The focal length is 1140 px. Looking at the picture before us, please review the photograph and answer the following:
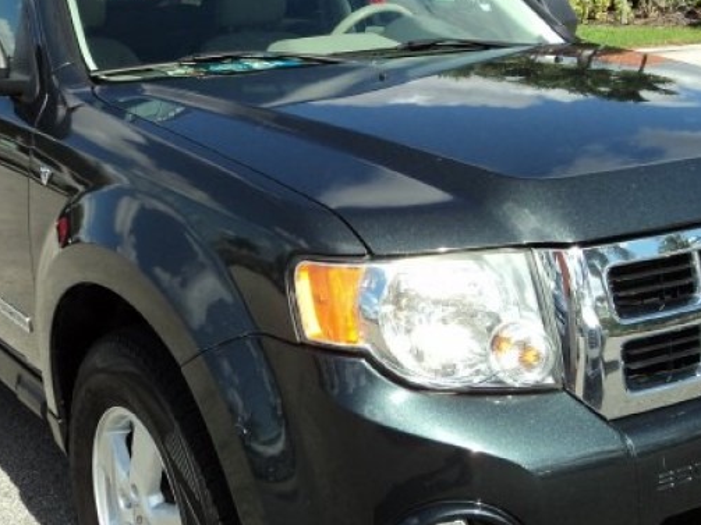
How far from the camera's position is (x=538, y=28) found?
12.3 feet

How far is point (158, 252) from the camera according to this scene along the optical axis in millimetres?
2332

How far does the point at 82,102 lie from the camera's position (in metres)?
2.84

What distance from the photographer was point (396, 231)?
202 cm

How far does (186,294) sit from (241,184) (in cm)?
24

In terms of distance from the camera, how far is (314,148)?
2.32 m

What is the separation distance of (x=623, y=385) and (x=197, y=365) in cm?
80

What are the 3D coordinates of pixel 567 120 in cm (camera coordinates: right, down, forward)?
(48, -31, 248)

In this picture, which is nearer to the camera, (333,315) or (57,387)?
(333,315)

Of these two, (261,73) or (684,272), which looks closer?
(684,272)

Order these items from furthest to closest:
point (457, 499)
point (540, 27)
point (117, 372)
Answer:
point (540, 27) → point (117, 372) → point (457, 499)

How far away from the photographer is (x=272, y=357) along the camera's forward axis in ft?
6.80

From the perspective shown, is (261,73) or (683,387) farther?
(261,73)

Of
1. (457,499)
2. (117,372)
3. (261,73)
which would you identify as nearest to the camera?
(457,499)

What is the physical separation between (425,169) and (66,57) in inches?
49.2

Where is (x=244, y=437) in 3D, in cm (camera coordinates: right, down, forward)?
(-19, 32, 210)

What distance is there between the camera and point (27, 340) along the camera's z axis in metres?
3.20

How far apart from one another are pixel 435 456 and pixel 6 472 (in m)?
2.36

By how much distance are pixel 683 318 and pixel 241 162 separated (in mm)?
909

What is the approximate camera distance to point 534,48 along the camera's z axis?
11.3 feet

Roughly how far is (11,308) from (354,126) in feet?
4.41

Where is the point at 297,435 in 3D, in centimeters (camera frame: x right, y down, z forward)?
(-9, 30, 204)

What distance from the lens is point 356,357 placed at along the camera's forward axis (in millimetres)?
2006
